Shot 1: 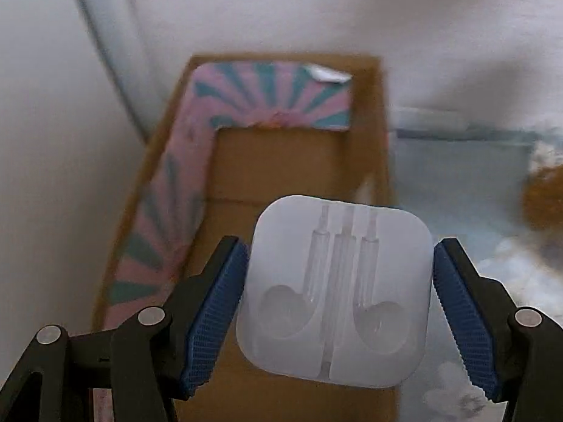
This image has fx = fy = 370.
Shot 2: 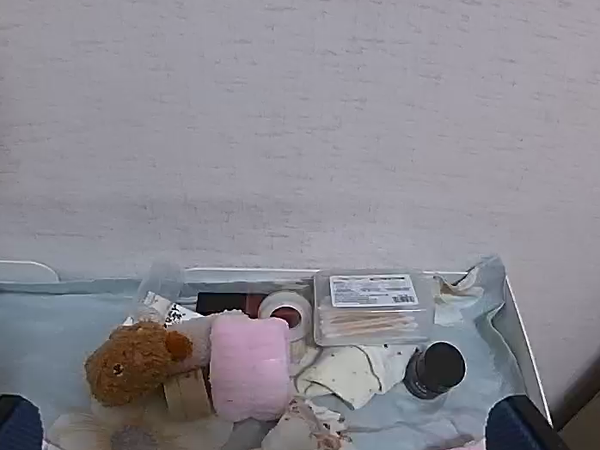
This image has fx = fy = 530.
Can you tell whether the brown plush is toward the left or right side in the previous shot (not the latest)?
right

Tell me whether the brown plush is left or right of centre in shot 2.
left

